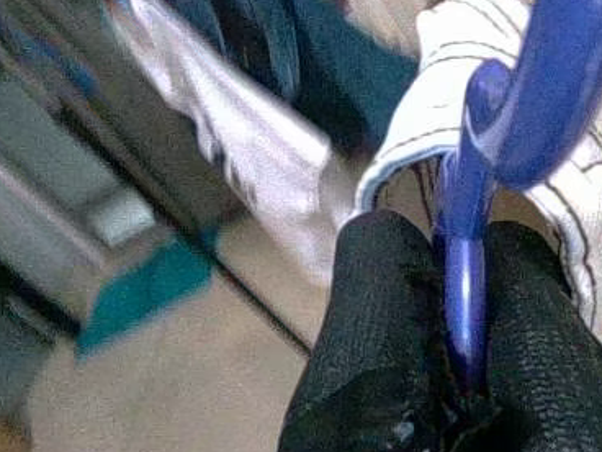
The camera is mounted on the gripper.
The spot at pixel (288, 33) is more remote from the camera than the spot at pixel (576, 388) by 0.730 m.
From where the picture was taken, the spot at pixel (296, 200) is about 0.851 m away.
Along the optical axis, the spot at pixel (257, 33) is offset behind the spot at pixel (308, 387) by 0.741 m.
Seen from the camera, the spot at pixel (169, 53) lies at a depth of 0.834 m.
The depth of the spot at pixel (300, 207) is 0.856 m.
From the spot at pixel (300, 207) to the spot at pixel (296, 200) it is 0.011 m.
The Euclidean distance from the spot at pixel (308, 387) to the spot at pixel (169, 53) measures 0.817 m.
